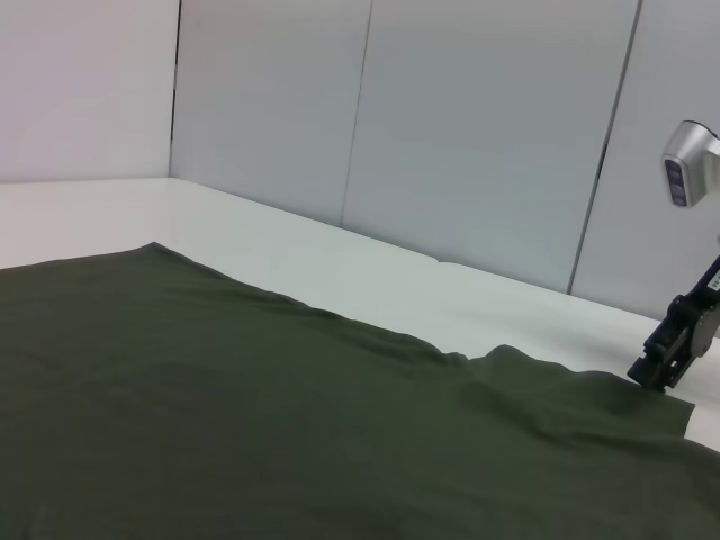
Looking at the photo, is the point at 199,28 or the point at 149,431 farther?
the point at 199,28

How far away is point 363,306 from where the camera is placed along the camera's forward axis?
748 millimetres

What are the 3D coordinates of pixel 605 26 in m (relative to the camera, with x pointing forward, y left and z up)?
(0.855, -0.313, 0.307)

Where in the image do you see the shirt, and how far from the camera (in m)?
(280, 417), 0.483 m

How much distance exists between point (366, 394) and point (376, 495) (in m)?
0.133

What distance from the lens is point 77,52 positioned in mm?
1074

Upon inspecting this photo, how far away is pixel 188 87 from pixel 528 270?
2.215 ft

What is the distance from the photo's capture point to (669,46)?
32.35 inches

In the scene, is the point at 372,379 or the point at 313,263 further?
the point at 313,263

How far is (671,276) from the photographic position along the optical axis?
866 mm

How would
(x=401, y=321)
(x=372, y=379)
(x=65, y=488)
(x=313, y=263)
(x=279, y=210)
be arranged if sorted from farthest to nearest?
(x=279, y=210) > (x=313, y=263) > (x=401, y=321) > (x=372, y=379) > (x=65, y=488)

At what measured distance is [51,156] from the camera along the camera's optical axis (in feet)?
3.563

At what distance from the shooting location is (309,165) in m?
1.120

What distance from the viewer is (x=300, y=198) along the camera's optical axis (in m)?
1.142

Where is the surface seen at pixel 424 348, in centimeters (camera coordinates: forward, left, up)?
(62.6, -6.6, -6.8)

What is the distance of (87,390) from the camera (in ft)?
1.582

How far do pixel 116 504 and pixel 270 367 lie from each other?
0.205 meters

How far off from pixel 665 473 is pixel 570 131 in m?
0.531
